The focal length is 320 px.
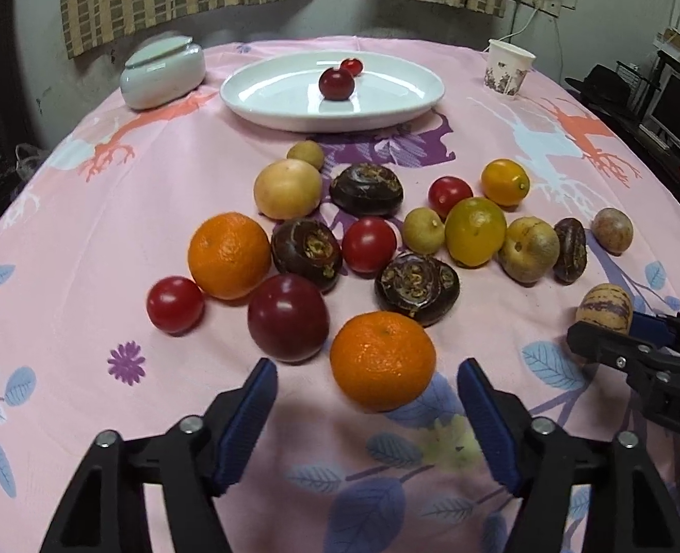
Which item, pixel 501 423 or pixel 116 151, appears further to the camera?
pixel 116 151

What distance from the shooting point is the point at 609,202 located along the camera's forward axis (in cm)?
23.5

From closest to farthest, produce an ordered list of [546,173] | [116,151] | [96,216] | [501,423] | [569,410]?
1. [501,423]
2. [569,410]
3. [96,216]
4. [546,173]
5. [116,151]

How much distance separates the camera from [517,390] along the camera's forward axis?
13.8 cm

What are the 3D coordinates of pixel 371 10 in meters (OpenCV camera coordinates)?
(0.080, -0.890, 0.780)

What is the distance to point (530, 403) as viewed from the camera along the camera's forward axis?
13.3cm

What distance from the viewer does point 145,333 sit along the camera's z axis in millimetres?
156

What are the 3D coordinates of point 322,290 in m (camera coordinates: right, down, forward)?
(-0.009, 0.008, 0.171)

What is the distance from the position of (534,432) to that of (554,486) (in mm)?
20

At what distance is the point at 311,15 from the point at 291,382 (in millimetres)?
1119

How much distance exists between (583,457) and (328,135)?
294 mm

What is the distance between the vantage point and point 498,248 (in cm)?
17.2

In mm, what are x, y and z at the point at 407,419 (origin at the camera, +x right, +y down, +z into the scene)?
(30, 66, 134)

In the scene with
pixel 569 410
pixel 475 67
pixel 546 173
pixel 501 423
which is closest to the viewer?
pixel 501 423

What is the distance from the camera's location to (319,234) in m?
0.174

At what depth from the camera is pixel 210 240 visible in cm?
15.2

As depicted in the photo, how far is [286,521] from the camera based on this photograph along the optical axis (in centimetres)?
10.3

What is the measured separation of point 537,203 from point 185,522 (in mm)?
295

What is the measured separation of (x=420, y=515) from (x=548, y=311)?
141 mm

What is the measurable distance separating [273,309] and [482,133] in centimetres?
29.5

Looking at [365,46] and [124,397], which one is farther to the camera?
[365,46]

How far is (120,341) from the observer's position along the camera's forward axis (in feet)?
0.497

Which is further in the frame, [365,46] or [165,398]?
[365,46]
